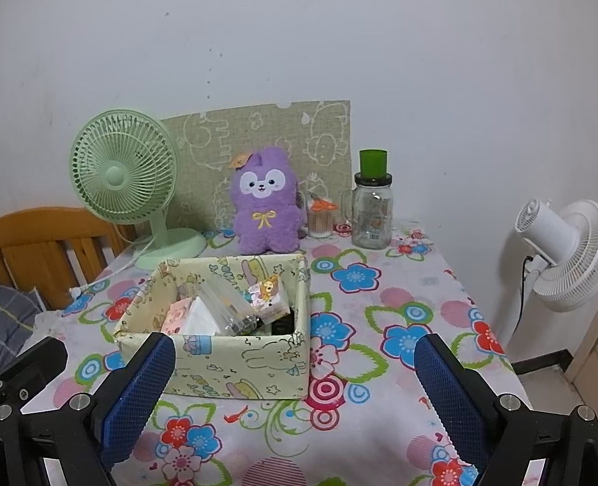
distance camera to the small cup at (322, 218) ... 63 cm.
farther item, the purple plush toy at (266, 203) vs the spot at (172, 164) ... The purple plush toy at (266, 203).
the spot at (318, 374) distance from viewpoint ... 33 cm.
